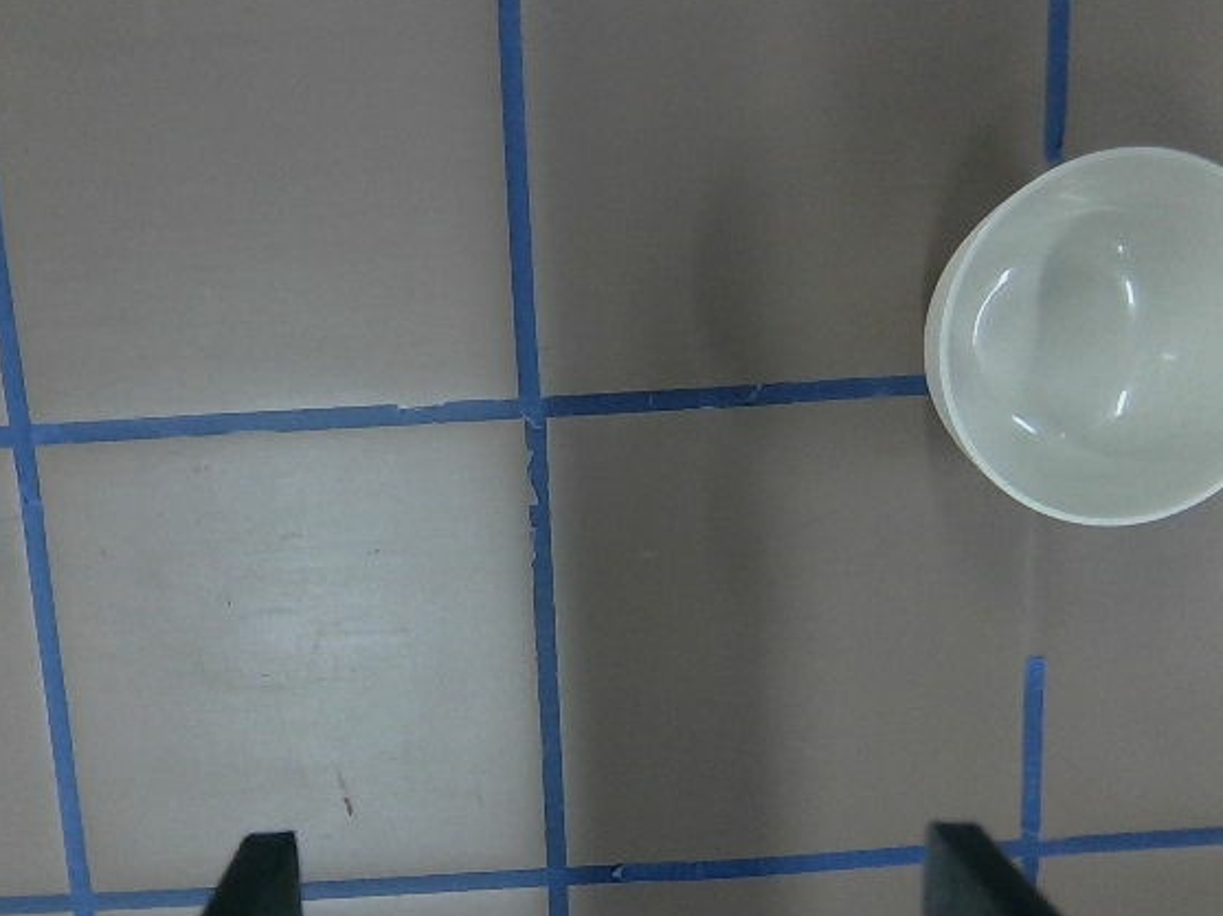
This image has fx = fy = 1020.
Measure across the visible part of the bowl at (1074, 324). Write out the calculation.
Actual size ≈ 14.2 cm
Opposite edges: (1073, 161), (1073, 521)
Size in the image = 521 - 161 = 360 px
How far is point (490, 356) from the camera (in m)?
0.47
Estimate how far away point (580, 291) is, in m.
0.47
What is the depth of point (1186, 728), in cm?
50.5
